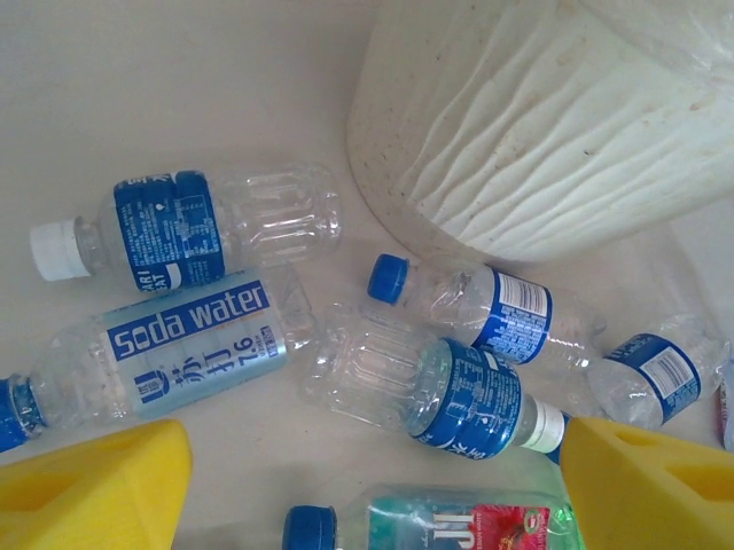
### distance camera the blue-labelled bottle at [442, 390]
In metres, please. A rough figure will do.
around 0.24 m

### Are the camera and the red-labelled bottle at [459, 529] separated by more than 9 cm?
yes

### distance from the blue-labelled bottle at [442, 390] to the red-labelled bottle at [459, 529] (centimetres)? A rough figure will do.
around 7 cm

